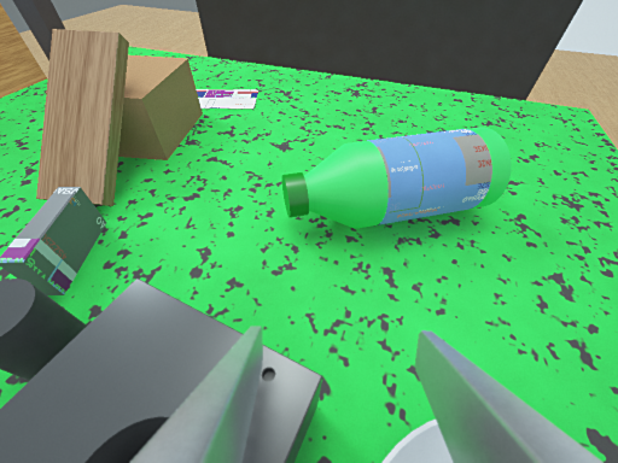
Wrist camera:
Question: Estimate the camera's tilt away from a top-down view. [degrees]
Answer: About 42 degrees

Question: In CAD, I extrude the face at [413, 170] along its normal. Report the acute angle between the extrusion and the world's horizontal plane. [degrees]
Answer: About 50 degrees

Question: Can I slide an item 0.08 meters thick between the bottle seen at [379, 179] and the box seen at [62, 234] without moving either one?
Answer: Yes

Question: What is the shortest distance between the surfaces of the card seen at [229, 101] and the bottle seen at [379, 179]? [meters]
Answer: About 0.18 meters

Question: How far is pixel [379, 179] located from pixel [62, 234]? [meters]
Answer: About 0.20 meters

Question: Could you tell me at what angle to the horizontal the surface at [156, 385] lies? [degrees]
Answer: About 0 degrees

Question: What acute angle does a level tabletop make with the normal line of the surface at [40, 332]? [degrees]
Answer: About 0 degrees

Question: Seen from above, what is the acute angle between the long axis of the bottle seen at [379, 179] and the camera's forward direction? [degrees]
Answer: About 75 degrees

